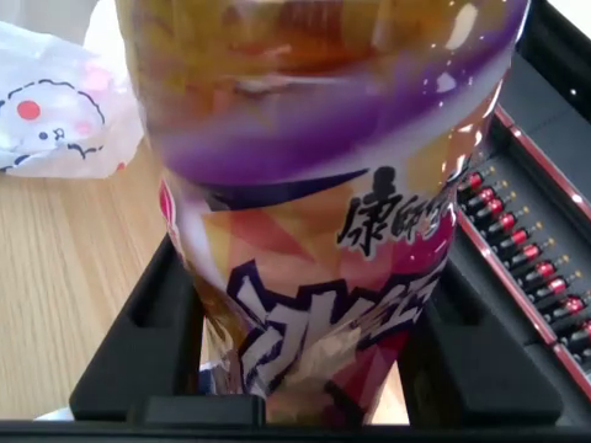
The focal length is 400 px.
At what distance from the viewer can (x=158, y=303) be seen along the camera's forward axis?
8.5 cm

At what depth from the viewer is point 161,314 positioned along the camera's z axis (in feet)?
0.272

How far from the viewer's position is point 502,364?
0.247 feet

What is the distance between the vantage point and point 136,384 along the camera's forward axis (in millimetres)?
66

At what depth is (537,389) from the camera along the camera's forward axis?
71mm

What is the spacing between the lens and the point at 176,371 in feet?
0.229

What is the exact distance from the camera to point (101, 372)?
2.67 inches

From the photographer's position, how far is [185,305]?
0.083 m
